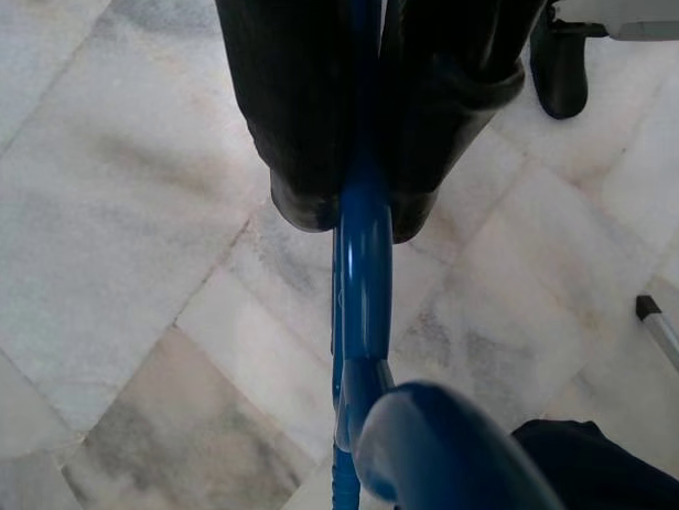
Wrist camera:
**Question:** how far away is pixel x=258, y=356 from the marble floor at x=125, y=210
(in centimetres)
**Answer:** About 28.2 centimeters

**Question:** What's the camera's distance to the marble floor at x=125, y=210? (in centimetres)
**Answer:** About 62.5 centimeters

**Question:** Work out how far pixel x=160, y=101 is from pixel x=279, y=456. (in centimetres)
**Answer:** About 54.9 centimeters

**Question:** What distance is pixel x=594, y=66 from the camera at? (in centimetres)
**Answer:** About 62.3 centimeters

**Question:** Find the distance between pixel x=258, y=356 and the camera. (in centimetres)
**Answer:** About 65.2 centimeters

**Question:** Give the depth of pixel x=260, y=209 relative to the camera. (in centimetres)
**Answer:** About 63.0 centimeters

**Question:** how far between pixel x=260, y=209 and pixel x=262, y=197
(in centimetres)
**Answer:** About 1.7 centimeters

